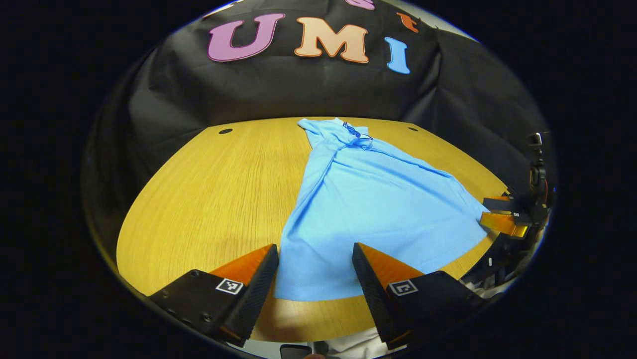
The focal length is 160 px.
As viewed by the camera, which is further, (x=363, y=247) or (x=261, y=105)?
(x=261, y=105)

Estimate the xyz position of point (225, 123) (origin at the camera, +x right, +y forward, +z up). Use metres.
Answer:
(-0.410, 0.574, 0.304)

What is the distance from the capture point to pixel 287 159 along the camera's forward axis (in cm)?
33.1

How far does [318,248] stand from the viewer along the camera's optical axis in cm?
16.3

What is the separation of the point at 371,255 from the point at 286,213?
0.127 meters

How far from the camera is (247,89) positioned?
0.493 m

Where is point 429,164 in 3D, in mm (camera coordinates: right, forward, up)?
(264, 311, 51)

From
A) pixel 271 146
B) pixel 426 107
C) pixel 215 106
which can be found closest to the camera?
pixel 271 146

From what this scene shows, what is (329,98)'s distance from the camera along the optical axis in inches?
23.72

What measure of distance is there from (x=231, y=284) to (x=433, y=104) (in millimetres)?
970

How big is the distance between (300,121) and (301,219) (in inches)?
17.60

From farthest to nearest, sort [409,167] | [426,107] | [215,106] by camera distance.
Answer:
[426,107], [215,106], [409,167]

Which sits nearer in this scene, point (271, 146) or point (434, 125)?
point (271, 146)

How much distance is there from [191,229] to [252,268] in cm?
14.5

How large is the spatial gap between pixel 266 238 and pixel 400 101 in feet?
2.848

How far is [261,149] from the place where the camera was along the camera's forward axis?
0.367 metres

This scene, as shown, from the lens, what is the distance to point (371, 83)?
1.876 ft

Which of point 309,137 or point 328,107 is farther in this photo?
point 328,107

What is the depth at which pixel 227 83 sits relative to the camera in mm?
443

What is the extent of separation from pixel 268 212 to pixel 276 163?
14.0cm

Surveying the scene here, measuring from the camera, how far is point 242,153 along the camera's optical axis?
351 mm

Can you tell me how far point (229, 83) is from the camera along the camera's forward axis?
1.462ft

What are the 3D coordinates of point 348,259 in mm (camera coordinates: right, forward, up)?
(33, 152, -91)
